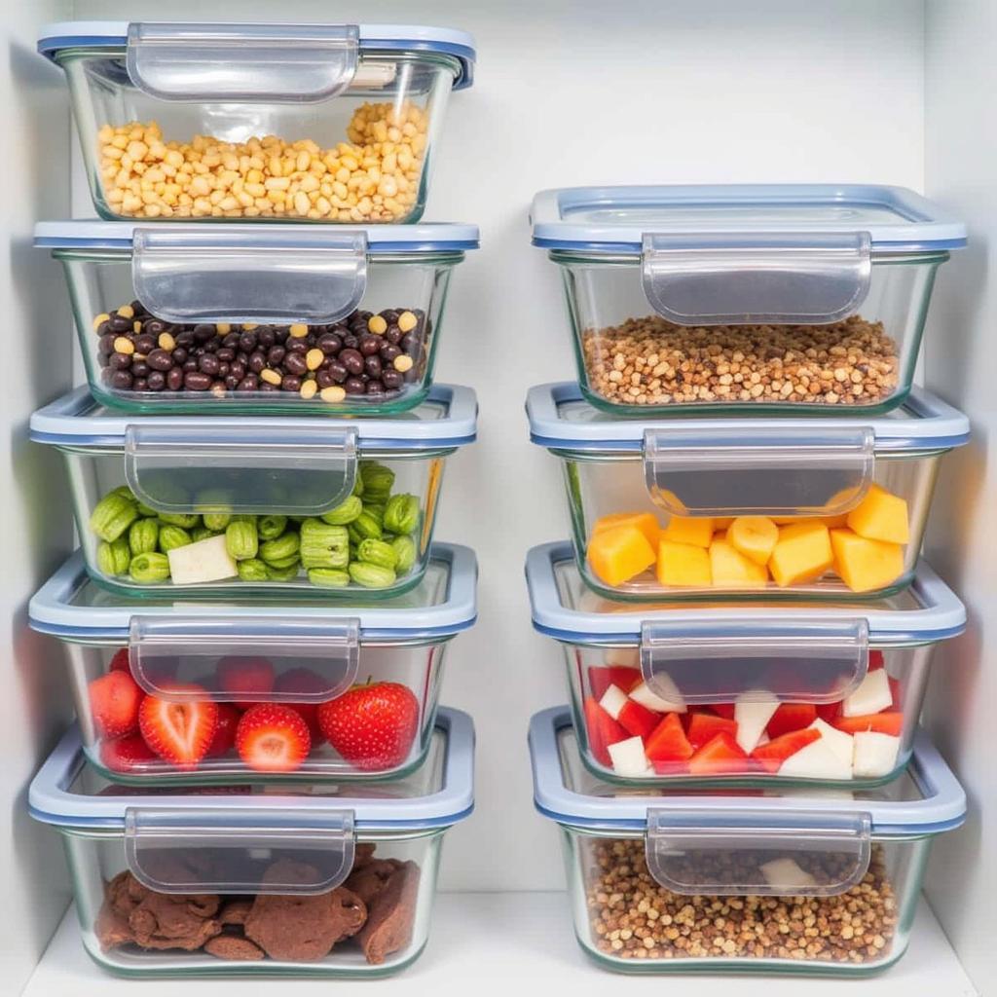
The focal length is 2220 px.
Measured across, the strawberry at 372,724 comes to 4 cm.
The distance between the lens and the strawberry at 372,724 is 87 cm.
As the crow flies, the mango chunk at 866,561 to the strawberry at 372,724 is 20 cm.
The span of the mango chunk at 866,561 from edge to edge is 3 cm.
